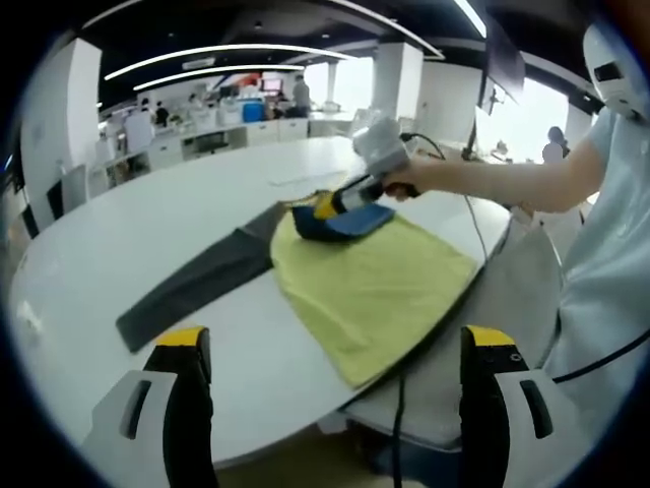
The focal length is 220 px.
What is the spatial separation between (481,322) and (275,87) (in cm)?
581.0

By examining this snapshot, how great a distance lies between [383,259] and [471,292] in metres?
0.188

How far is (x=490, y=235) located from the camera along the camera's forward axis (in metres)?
0.507

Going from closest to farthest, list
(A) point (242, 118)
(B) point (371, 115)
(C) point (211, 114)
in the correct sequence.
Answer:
1. (C) point (211, 114)
2. (A) point (242, 118)
3. (B) point (371, 115)

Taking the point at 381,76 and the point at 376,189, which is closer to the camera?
the point at 376,189

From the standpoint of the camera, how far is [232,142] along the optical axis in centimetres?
265.7

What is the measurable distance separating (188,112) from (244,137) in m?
3.960

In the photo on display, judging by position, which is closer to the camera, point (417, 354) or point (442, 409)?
point (442, 409)

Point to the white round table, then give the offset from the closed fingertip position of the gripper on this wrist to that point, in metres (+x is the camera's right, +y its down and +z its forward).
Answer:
[152,224], offset (-0.490, -0.090, 0.309)

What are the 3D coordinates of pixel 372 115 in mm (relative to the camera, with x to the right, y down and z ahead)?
(490, -1553, 2373)

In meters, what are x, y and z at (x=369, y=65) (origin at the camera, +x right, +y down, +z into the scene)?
(1.067, -5.151, 4.826)

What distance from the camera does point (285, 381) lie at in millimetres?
208

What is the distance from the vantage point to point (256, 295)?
30.9 centimetres

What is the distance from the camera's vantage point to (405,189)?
1.067ft

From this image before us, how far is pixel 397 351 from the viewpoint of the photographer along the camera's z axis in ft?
0.813

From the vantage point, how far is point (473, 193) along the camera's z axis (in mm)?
280

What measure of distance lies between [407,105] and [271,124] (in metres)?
3.198

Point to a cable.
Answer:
(598, 363)

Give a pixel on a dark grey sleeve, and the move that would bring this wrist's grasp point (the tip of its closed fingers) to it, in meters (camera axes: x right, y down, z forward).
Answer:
(198,285), offset (-0.224, 0.028, 0.181)

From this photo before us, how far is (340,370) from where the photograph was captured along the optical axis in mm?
225
